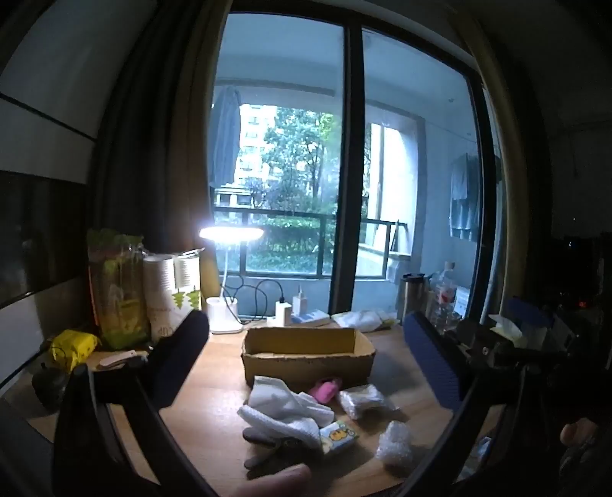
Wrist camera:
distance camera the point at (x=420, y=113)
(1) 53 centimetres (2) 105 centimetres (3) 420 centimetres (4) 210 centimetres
2
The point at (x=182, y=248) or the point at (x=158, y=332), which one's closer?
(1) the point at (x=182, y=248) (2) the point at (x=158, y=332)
2
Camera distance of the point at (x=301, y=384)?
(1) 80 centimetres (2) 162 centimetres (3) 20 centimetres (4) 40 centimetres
4
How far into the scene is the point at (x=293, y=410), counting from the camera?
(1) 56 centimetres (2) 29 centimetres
2
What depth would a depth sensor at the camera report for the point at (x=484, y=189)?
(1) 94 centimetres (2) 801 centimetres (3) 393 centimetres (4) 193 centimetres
1
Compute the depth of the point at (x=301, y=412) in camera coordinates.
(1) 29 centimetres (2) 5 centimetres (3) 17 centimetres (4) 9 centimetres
1
